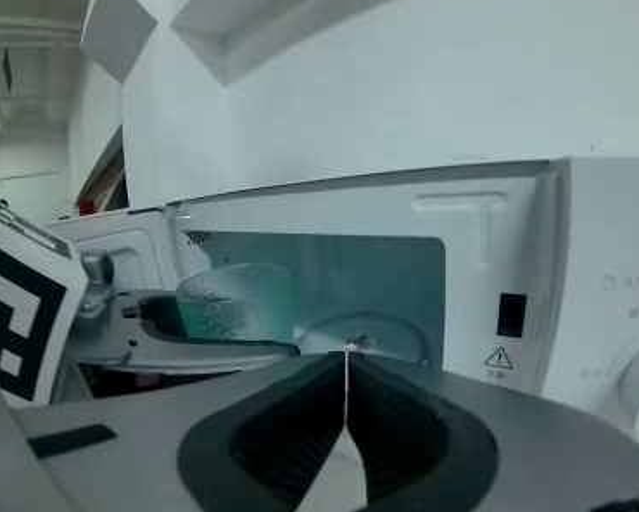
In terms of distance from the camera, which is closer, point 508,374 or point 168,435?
point 168,435

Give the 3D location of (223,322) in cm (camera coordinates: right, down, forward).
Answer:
(-5.5, 3.9, 14.9)

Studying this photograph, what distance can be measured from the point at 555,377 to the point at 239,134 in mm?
709

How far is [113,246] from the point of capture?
245mm

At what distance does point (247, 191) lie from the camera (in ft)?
0.61

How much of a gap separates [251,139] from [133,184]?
1.444 feet

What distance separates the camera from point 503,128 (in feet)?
0.91

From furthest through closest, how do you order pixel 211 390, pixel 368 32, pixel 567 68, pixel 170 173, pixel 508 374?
pixel 170 173
pixel 368 32
pixel 567 68
pixel 508 374
pixel 211 390

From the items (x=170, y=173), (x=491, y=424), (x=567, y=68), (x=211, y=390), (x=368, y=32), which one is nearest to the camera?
(x=491, y=424)

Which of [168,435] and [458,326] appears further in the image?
[458,326]

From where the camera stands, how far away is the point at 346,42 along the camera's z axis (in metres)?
0.38

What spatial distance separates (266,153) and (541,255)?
0.58 meters

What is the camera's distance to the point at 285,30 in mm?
444

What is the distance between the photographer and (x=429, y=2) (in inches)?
10.61

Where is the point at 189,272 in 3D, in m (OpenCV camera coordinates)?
(-0.156, 0.022, 0.305)

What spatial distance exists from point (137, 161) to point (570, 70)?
0.98 m

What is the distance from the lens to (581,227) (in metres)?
0.05

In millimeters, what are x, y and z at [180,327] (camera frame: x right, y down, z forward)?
(-104, 55, 189)

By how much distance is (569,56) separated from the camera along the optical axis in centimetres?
18.6

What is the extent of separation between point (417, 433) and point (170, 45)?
2.659ft

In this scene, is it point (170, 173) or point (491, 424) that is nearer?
point (491, 424)

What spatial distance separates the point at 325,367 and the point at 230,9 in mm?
746

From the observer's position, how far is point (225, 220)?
216 mm
